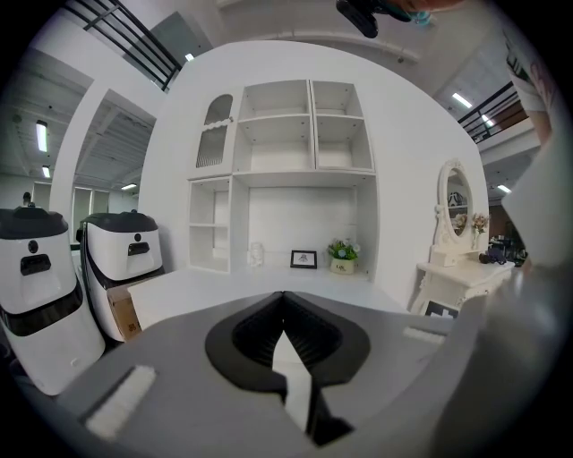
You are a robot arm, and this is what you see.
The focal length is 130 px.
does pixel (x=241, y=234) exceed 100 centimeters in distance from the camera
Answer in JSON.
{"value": false}
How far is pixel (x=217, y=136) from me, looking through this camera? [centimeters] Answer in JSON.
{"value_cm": 62.5}
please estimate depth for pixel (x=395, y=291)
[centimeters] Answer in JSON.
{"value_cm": 72.1}
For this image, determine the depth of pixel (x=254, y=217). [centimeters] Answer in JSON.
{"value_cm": 87.0}
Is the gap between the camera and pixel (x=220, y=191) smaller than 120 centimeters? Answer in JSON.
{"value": true}
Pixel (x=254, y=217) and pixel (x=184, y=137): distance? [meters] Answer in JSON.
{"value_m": 1.054}
